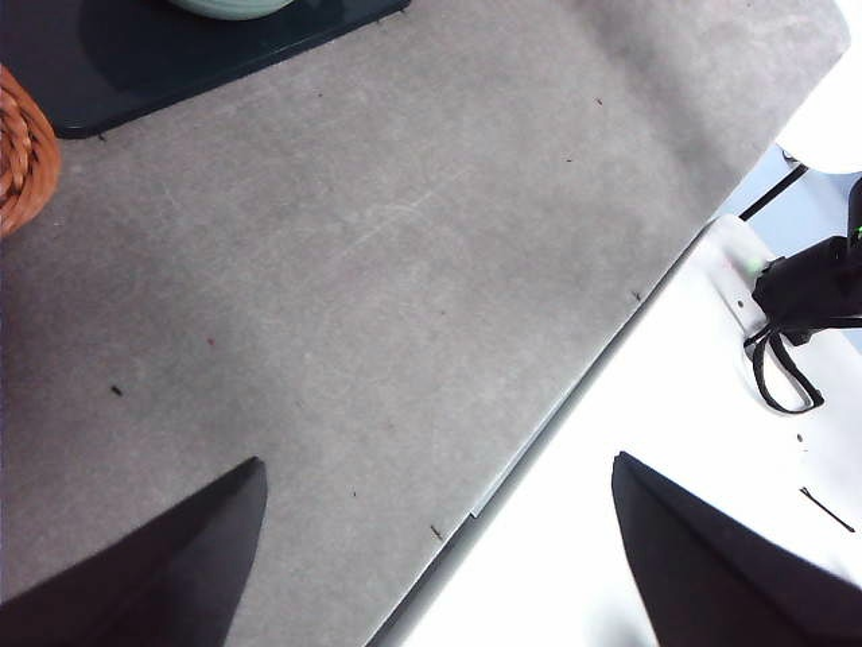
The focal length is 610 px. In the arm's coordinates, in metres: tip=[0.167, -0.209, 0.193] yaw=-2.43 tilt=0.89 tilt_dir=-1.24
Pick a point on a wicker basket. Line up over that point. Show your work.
Wicker basket: at (28, 142)
Where the gripper would land: (280, 552)
Error right in the picture ≈ -0.115 m
Error up in the picture ≈ 0.124 m
Picture right, in the arm's axes = (cos(yaw), sin(yaw)) = (cos(-2.43), sin(-2.43)) = (-0.757, -0.653)
Picture up, in the arm's axes = (-sin(yaw), cos(yaw)) = (0.653, -0.757)
Move = error right × picture right + error up × picture up = -0.115 × (-0.757, -0.653) + 0.124 × (0.653, -0.757) = (0.168, -0.019) m
New position = tip + move = (0.167, -0.209) + (0.168, -0.019) = (0.335, -0.228) m
Distance to move = √(0.168² + (-0.019)²) = 0.169 m
Lined up to begin with (within 0.02 m)? 0.169 ≥ 0.02, so no
